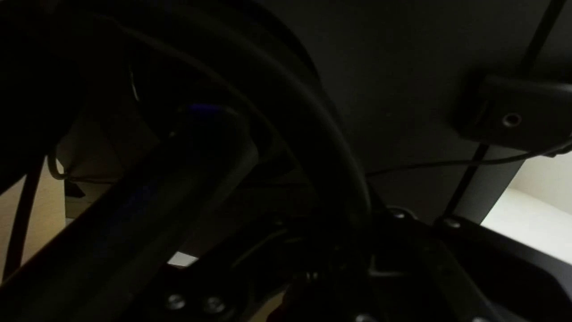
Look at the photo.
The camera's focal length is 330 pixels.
Query: What distance separates point (422, 130) from point (405, 14) in metres? Just the number.
Result: 0.076
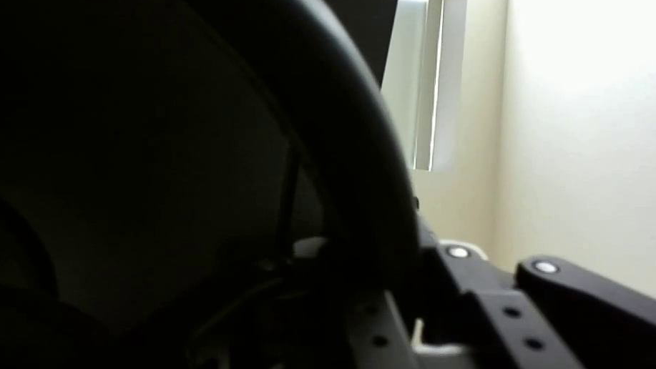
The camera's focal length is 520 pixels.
Query: What distance separates point (135, 96) from the headband at (315, 76) in metres? Just the number.
Result: 0.159
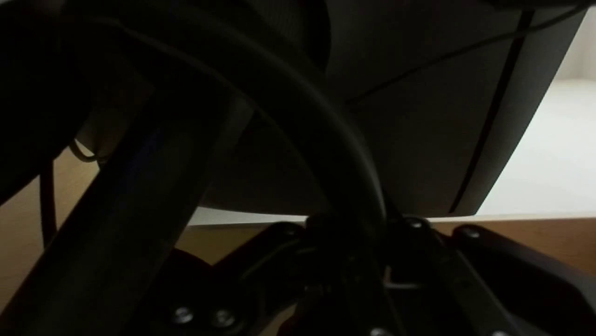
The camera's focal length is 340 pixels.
Query: What distance separates the headband at (321, 135) from point (446, 61) in metres? Just the number.
Result: 0.151
